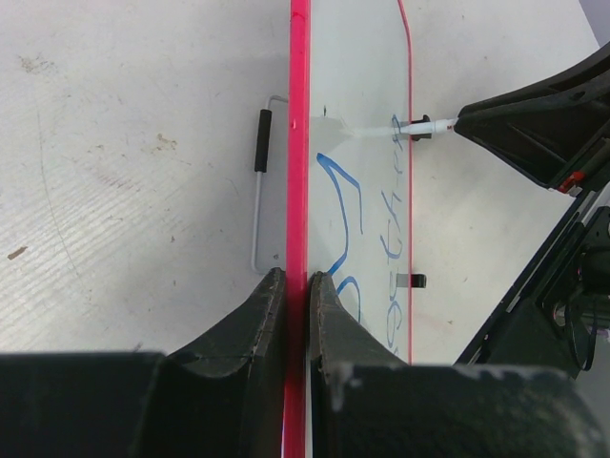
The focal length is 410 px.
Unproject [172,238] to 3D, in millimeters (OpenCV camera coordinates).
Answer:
(-101, 7, 317)

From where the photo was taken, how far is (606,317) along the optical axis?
1.815 ft

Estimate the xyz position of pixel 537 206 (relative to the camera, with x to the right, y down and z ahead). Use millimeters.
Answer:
(290, -28, 505)

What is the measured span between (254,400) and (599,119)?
0.940 feet

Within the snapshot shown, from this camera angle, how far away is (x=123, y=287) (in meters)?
0.30

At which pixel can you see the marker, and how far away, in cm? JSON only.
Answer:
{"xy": [408, 127], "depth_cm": 36.3}

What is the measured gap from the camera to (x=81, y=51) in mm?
297

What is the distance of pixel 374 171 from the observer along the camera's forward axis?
0.24 meters

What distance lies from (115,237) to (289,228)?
0.21 meters

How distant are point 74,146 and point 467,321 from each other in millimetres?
407

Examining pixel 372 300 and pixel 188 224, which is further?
pixel 188 224

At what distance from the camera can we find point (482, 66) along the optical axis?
47.3 cm

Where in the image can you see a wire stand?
(263,143)

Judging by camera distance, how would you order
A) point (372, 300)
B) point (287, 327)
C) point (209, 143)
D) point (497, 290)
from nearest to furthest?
1. point (287, 327)
2. point (372, 300)
3. point (209, 143)
4. point (497, 290)

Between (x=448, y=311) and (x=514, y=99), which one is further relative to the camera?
(x=448, y=311)

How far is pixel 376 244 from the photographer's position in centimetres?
24.8

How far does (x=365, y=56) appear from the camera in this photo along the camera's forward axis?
9.18 inches

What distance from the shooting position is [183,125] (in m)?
0.33

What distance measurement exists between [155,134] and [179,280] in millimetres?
113
